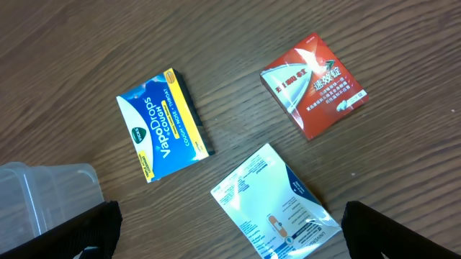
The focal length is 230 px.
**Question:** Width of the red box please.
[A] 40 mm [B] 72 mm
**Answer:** [B]

